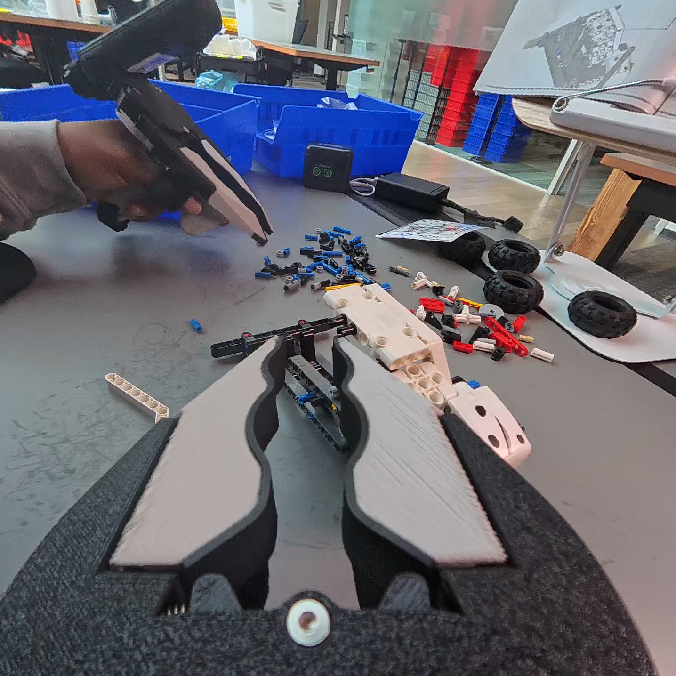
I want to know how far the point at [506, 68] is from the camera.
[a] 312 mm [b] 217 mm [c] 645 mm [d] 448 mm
d
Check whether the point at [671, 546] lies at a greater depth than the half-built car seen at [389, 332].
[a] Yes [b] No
a
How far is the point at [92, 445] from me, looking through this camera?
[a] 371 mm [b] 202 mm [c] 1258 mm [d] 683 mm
b
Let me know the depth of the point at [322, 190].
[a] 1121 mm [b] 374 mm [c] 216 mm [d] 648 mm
d
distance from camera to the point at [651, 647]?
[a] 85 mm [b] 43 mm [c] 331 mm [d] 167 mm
d
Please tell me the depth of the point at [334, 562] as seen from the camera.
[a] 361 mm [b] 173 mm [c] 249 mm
b
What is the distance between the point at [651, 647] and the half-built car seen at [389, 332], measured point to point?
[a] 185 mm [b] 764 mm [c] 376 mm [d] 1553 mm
a
